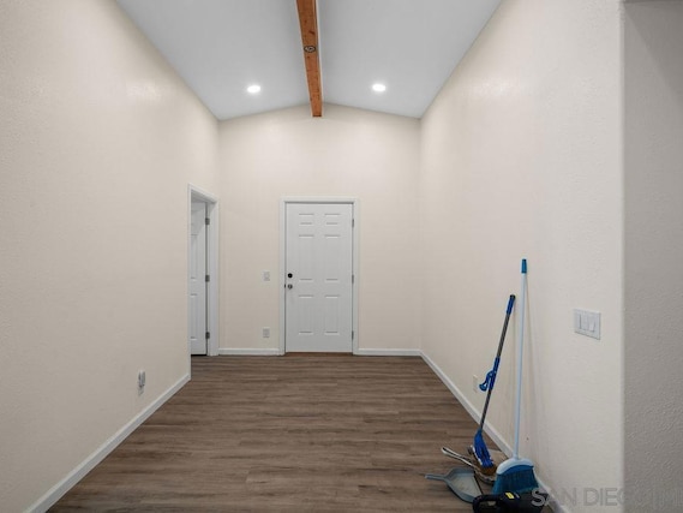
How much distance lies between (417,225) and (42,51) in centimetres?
382

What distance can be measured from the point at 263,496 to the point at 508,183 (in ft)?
7.46

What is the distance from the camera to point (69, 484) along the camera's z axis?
193 cm

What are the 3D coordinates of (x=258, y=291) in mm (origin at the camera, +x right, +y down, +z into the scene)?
(-1037, 434, 4624)

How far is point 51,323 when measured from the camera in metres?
1.83

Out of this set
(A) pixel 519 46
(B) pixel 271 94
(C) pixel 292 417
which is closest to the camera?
(A) pixel 519 46

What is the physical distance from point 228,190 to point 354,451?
3.39m

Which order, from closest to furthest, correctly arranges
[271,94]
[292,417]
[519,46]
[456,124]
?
1. [519,46]
2. [292,417]
3. [456,124]
4. [271,94]

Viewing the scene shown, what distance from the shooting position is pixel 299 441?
247cm

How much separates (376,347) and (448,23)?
136 inches

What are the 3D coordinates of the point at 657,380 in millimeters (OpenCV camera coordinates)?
(1195, 469, 1463)

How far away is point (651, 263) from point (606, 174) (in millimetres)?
379

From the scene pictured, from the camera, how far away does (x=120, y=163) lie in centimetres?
245

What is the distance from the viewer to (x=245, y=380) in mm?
3689

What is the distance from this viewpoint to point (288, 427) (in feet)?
8.81

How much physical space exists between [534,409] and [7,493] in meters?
2.53

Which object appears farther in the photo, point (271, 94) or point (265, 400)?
point (271, 94)

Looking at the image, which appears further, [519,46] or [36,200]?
[519,46]

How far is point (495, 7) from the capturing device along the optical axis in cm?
260

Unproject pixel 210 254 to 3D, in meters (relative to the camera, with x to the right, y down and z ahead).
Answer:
(-1.59, -0.03, 4.47)

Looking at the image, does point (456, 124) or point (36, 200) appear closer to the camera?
point (36, 200)

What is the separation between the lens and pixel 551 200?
75.2 inches

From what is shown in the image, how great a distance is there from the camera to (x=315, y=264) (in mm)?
4698
